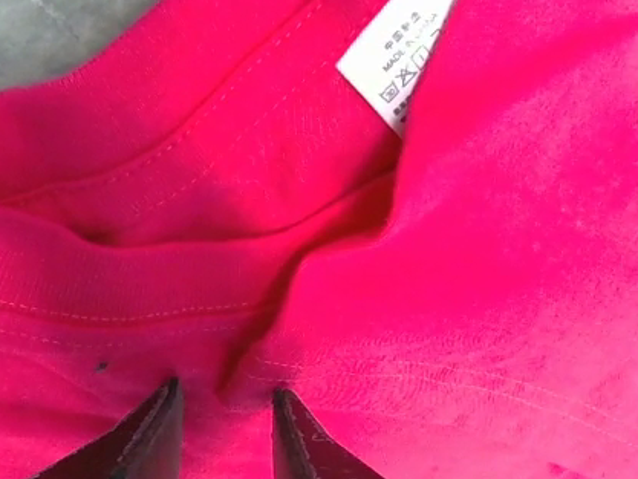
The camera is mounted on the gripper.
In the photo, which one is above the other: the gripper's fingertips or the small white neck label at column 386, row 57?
the small white neck label at column 386, row 57

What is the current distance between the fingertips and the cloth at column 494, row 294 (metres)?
0.071

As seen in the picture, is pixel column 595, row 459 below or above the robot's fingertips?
below

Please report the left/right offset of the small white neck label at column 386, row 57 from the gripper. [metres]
0.031 right

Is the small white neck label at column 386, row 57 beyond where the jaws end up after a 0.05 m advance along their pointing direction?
no

